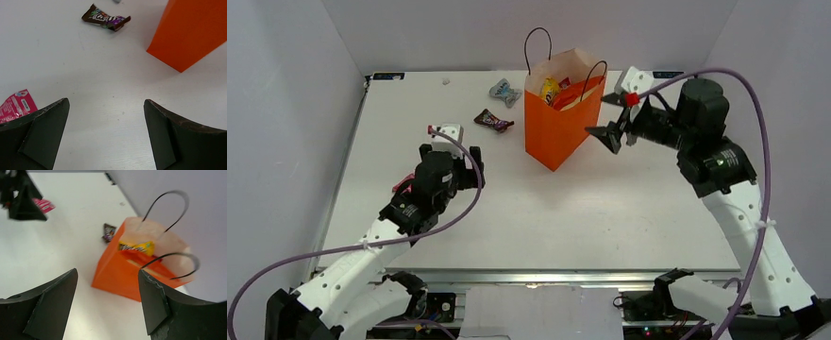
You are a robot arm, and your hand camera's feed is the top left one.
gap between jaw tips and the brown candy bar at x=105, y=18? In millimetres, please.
Looks like 286 millimetres.
